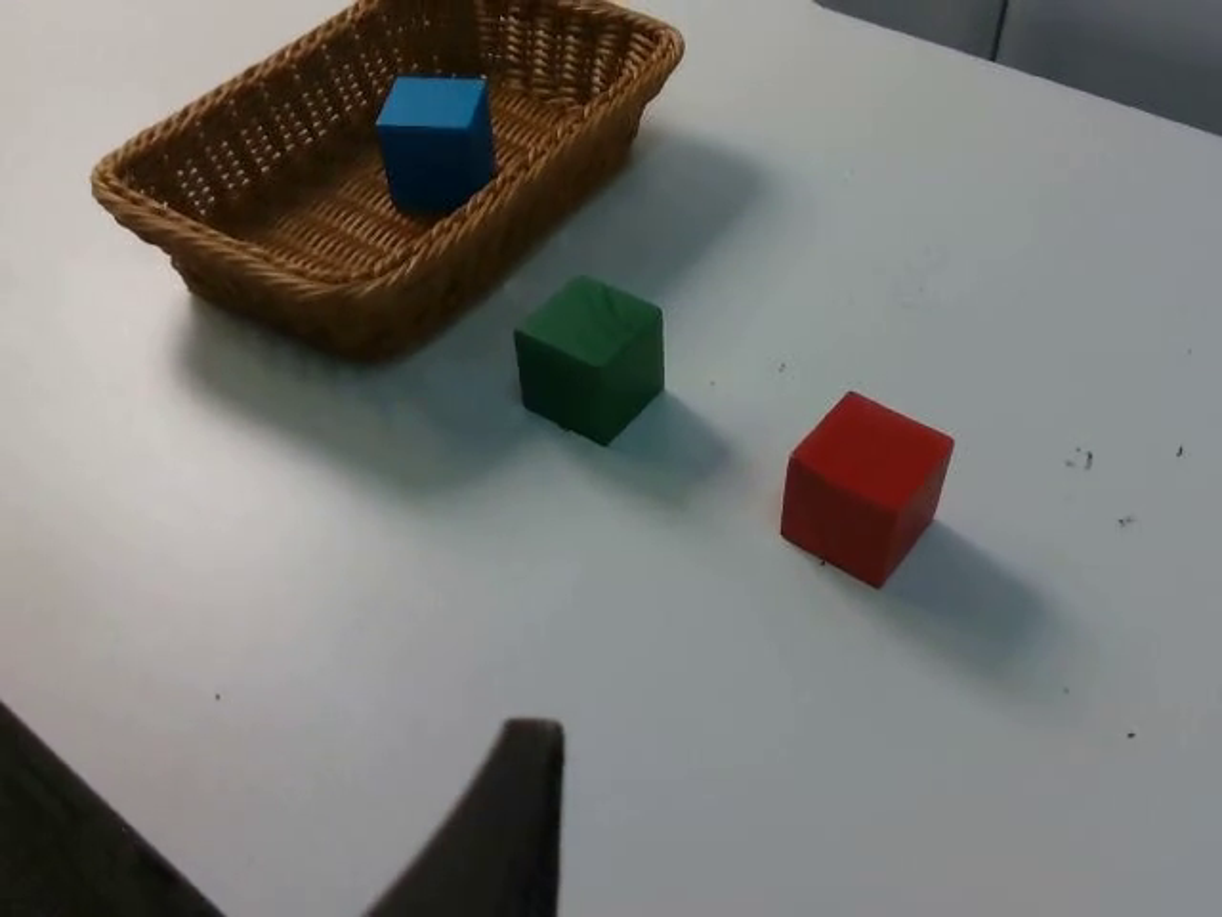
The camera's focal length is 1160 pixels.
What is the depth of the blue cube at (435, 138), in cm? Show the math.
True span ≈ 7.3 cm
Edges: (435, 77), (435, 213)
Apparent span = 213 - 77 = 136 px
Depth = focal length × true span / apparent span = 1160 × 7.3 / 136 = 62.3 cm
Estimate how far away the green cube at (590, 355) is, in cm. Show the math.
True span ≈ 6.9 cm
Edges: (559, 425), (619, 291)
Apparent span = √((619 - 559)² + (425 - 291)²) = 147 px
Depth = focal length × true span / apparent span = 1160 × 6.9 / 147 = 54.4 cm
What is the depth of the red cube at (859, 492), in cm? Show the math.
True span ≈ 6.9 cm
Edges: (825, 561), (898, 414)
Apparent span = √((898 - 825)² + (561 - 414)²) = 164 px
Depth = focal length × true span / apparent span = 1160 × 6.9 / 164 = 48.8 cm
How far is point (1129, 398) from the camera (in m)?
0.561
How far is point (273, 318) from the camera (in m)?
0.594
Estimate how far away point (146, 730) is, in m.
0.454
